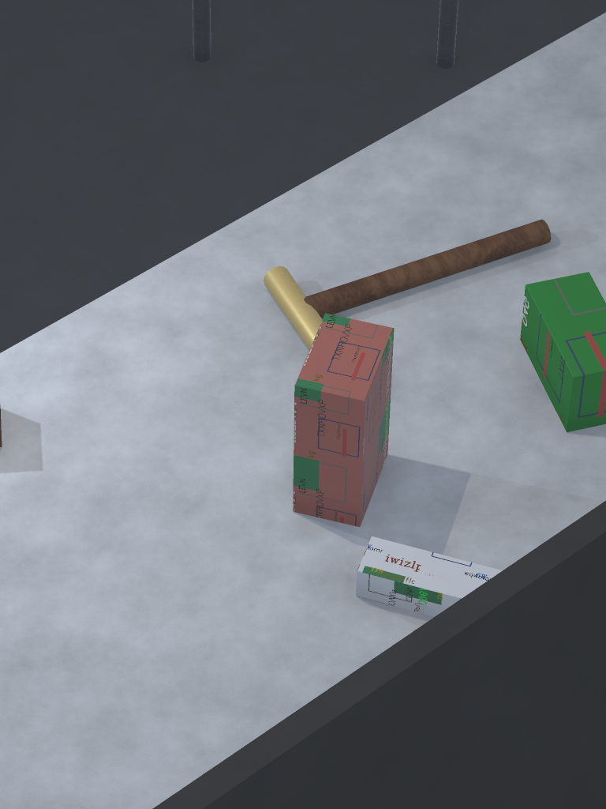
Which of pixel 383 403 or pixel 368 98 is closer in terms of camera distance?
pixel 383 403

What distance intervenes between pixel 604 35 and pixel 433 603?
0.85m

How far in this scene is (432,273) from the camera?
2.66 m

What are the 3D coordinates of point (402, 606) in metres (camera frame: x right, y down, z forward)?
(0.088, 0.178, 2.386)

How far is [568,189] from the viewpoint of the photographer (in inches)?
109.40

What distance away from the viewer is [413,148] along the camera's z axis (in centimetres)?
282.1

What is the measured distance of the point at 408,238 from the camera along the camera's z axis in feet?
8.94

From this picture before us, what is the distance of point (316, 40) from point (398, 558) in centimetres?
201.1

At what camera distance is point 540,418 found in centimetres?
255.3

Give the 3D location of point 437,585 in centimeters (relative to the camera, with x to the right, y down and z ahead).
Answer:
(11.7, 15.7, 236.2)

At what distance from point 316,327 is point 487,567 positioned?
1.123ft

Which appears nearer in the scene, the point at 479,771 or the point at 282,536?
the point at 479,771

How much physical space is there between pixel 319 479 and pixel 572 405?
0.26m

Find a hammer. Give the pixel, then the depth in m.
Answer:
(395, 278), 2.649 m

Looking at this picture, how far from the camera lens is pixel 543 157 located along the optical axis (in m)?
2.81

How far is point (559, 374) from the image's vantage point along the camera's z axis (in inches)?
99.36

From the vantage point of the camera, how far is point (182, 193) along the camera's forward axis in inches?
157.84

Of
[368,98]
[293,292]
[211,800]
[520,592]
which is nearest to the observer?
[211,800]
